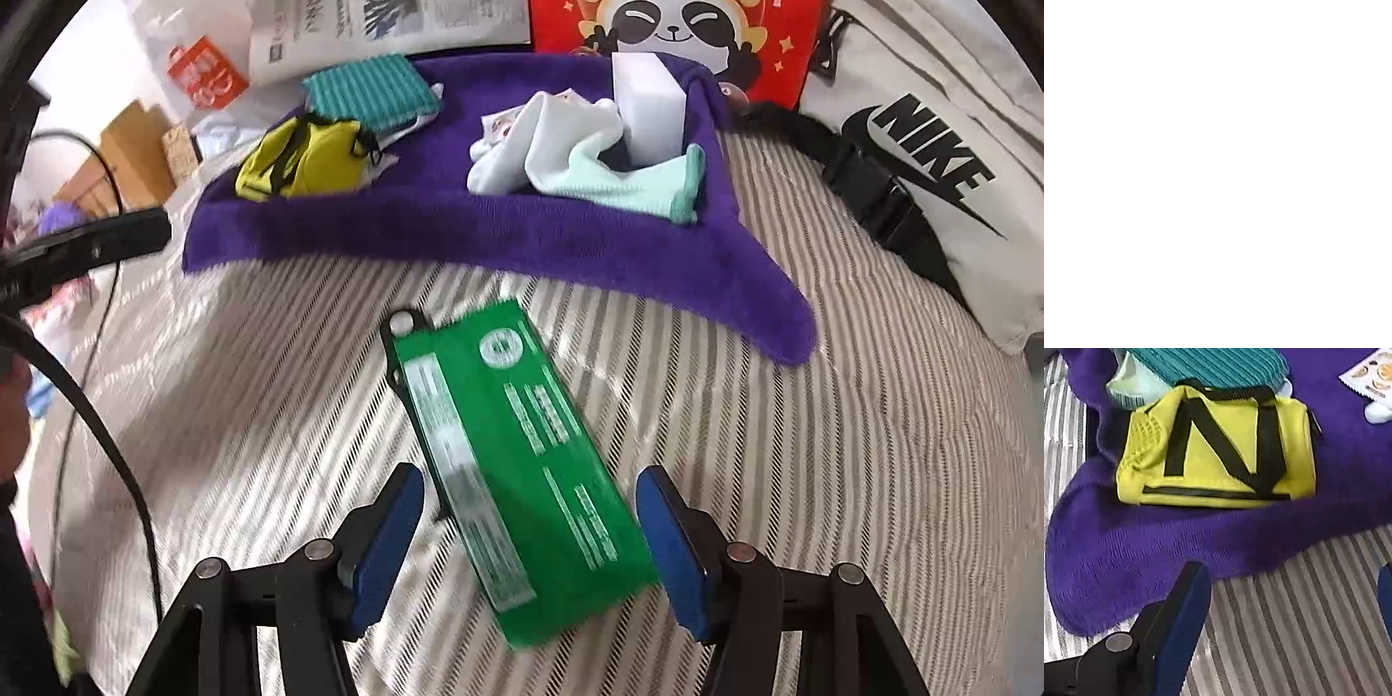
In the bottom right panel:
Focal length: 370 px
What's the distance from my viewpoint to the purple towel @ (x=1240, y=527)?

Maybe 17.6 cm.

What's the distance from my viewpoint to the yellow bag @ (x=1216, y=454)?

Maybe 19.4 cm.

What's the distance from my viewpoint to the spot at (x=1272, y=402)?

Maybe 20.5 cm.

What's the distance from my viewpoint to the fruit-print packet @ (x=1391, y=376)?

Maybe 24.8 cm.

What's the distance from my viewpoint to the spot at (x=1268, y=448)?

Maybe 19.4 cm.

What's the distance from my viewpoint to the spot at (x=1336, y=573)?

Maybe 20.0 cm.

